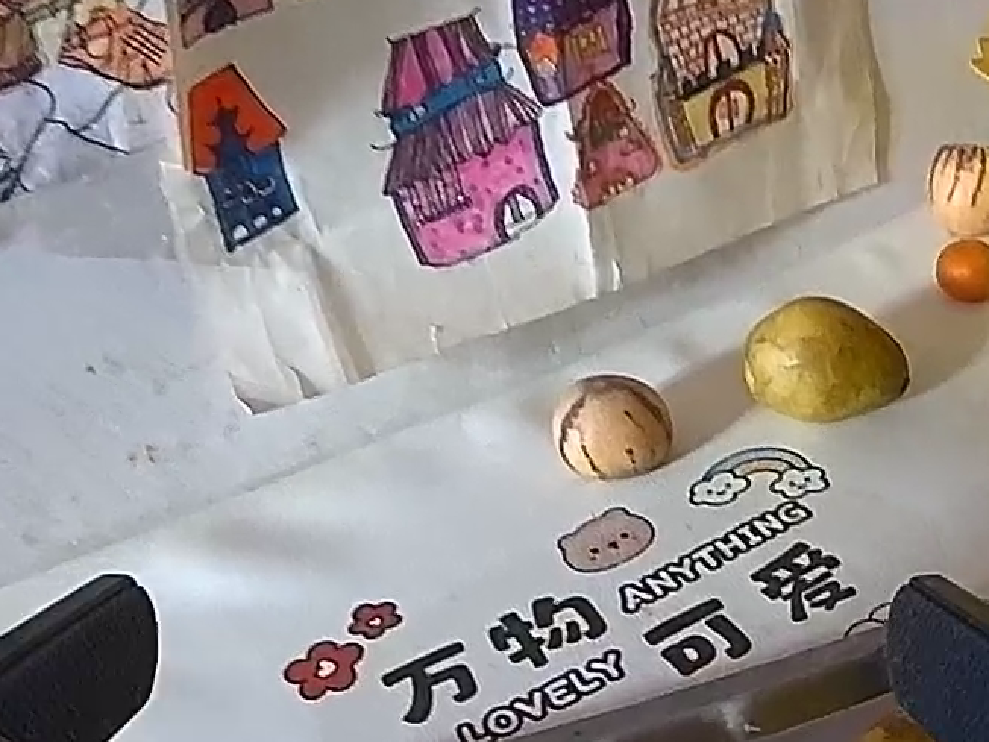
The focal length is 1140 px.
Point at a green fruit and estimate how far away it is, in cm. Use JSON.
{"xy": [815, 358], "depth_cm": 46.9}
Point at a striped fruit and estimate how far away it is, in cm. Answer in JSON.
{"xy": [976, 188], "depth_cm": 58.0}
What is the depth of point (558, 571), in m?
0.451
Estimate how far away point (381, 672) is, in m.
0.420
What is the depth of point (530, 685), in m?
0.401
